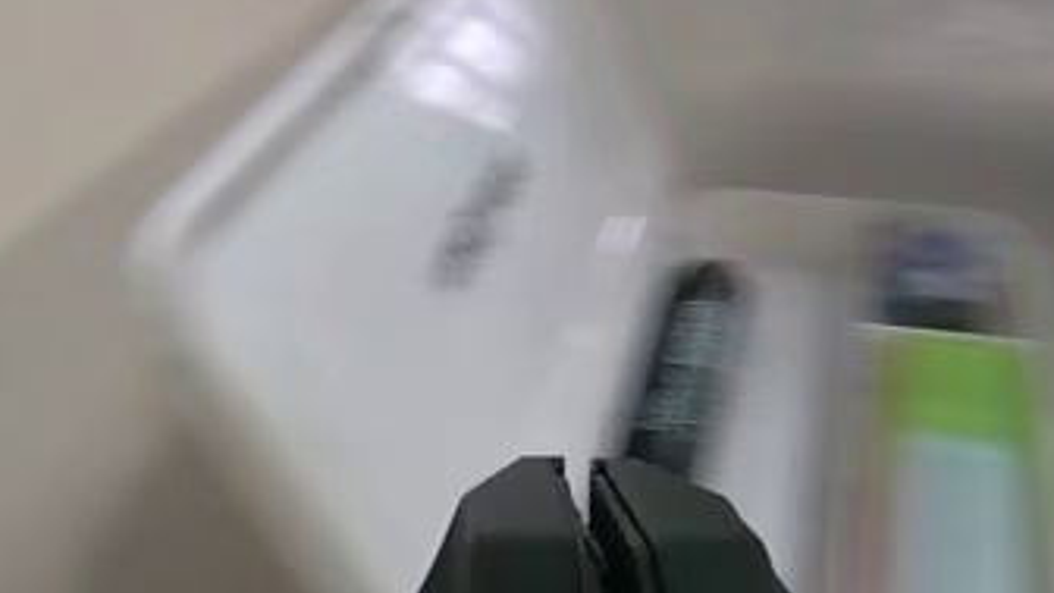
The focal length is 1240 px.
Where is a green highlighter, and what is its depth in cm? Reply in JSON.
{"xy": [958, 450], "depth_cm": 24.9}
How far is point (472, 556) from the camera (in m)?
0.077
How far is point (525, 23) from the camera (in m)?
0.261
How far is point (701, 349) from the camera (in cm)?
27.5
